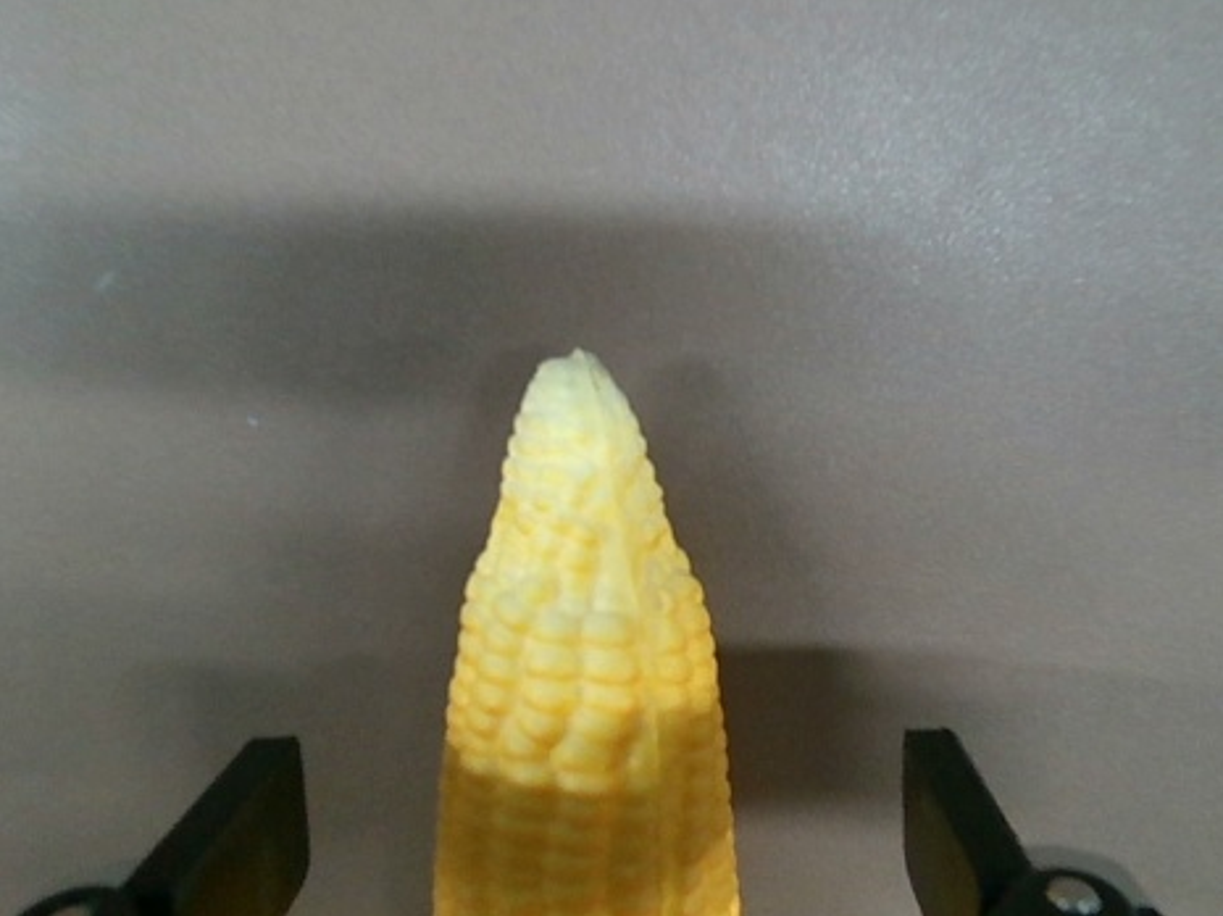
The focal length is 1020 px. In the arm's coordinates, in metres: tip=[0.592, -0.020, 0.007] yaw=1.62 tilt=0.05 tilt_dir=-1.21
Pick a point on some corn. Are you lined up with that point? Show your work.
Corn: at (590, 659)
Where the gripper would land: (607, 746)
Offset right in the picture: about 0.000 m
Offset up in the picture: about 0.026 m
Picture right, in the arm's axes = (cos(yaw), sin(yaw)) = (cos(1.62), sin(1.62)) = (-0.049, 0.999)
Picture up, in the arm's axes = (-sin(yaw), cos(yaw)) = (-0.999, -0.049)
Move = offset right * picture right + offset up * picture up = 0.000 * (-0.049, 0.999) + 0.026 * (-0.999, -0.049) = (-0.026, -0.001) m
New position = tip + move = (0.592, -0.020) + (-0.026, -0.001) = (0.566, -0.021) m
Distance to move = sqrt((-0.026)^2 + (-0.001)^2) = 0.026 m
Lined up (within 0.02 m)? 0.026 >= 0.02, so no
